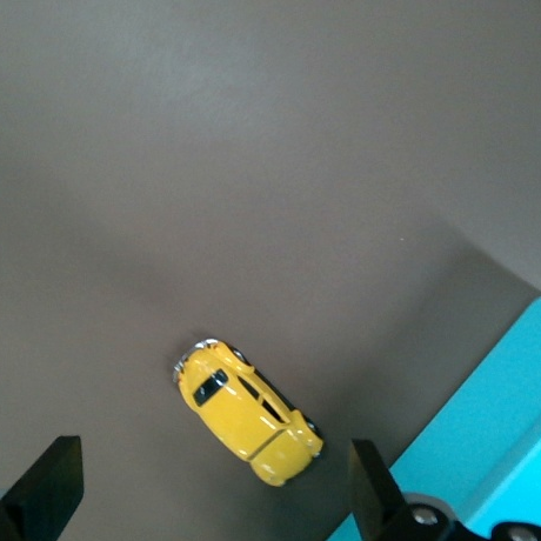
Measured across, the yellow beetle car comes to 5 centimetres.
